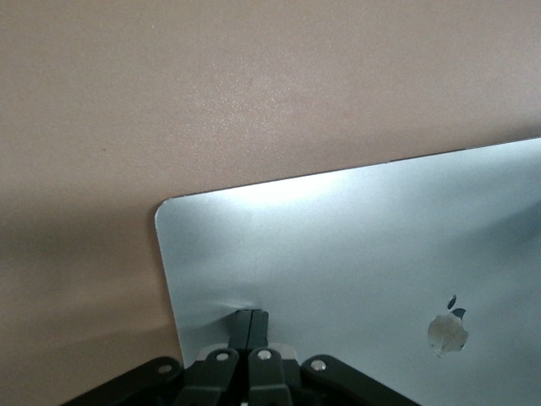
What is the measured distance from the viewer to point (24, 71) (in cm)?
12.8

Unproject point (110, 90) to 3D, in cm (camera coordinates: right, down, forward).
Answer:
(-6.9, -4.9, 13.8)

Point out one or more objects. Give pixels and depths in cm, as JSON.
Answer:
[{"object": "lid", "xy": [355, 253], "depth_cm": 17.8}]

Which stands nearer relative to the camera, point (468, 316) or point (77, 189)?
point (77, 189)

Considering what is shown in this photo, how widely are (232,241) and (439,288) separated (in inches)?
5.26

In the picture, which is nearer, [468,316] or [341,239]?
[341,239]

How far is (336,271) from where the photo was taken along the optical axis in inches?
6.91

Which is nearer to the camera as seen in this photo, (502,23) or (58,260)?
(58,260)

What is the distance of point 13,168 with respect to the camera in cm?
13.0

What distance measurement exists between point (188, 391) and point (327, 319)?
10.2cm

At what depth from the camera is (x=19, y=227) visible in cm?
13.3

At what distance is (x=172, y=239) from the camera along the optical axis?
14.8cm

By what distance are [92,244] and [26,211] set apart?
0.093 ft

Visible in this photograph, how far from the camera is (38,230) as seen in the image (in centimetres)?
13.5

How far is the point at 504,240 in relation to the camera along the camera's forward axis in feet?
0.70

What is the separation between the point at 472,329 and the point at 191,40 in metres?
0.24

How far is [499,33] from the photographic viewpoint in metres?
0.20

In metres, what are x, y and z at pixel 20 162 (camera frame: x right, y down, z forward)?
(-0.102, -0.018, 0.131)
